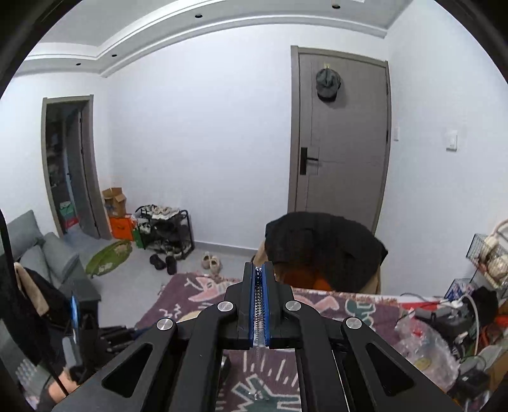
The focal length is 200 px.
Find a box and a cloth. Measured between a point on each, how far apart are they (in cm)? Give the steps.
Box: pixel (115, 199), depth ≈ 201.7 cm
Cloth: pixel (336, 248), depth ≈ 69.2 cm
Offset in the image plane ≈ 213.8 cm
Depth offset = 201.7 − 69.2 = 132.5 cm
Total distance = √(offset in the image plane² + depth offset²) = √(213.8² + 132.5²) = 251.5 cm
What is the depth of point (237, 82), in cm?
141.0
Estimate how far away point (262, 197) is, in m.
1.793
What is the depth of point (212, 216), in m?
1.973
